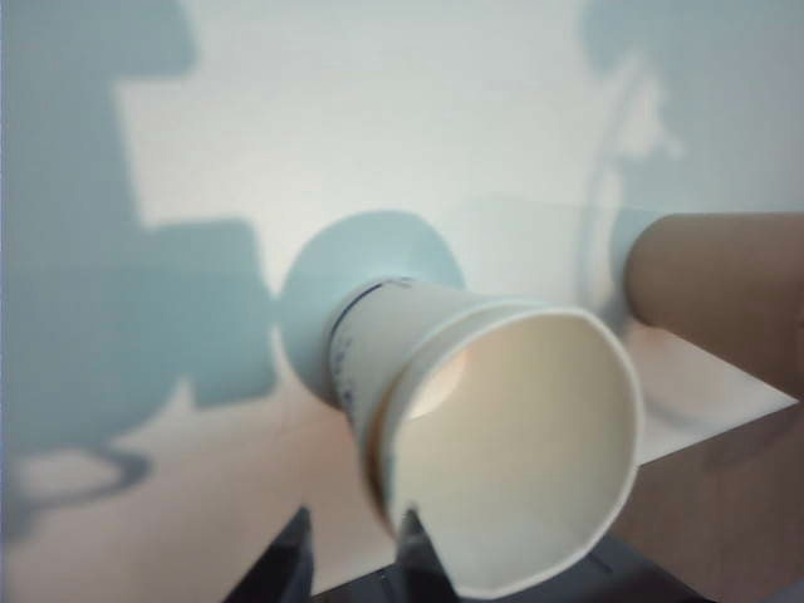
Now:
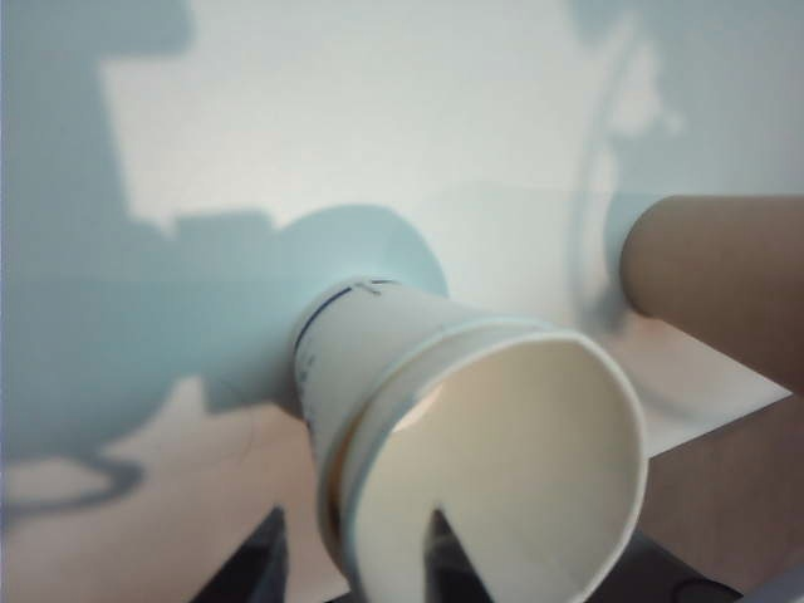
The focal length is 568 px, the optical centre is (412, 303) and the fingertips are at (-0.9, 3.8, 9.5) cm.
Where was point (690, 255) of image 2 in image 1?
[687, 265]
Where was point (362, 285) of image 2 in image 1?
[392, 281]
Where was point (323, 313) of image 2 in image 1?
[356, 305]
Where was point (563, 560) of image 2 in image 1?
[564, 523]
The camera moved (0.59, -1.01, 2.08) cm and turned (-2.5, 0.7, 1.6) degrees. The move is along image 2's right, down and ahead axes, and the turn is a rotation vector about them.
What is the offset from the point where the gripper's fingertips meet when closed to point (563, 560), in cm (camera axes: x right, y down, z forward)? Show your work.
In image 1: (564, 523)
Lens distortion: small
With the camera's turn undone = (564, 523) rotated by (2.5, -0.7, -1.6) degrees = (560, 490)
Shift in y = 490 − 560 = -70 px
Pixels from centre = 490 − 303 = 187 px
Depth = (focal length × move down − pixels from centre × move ahead) ÷ shift = (568 × (-1.01) − 187 × 2.08) ÷ (-70) = (-573.68 − 388.96) ÷ (-70) = -962.64 ÷ (-70) = 13.8 cm
Right of the camera = (x − centre x) × depth ÷ focal length = (563 − 412) × 13.8 ÷ 568 = 3.7 cm
Down from the camera = (y − centre y) × depth ÷ focal length = (560 − 303) × 13.8 ÷ 568 = 6.2 cm
From the fingertips = (right, down, depth) − fingertips = (3.7, 6.2, 13.8) − (-0.9, 3.8, 9.5) = (4.6, 2.4, 4.3) cm
Between the fingers? no
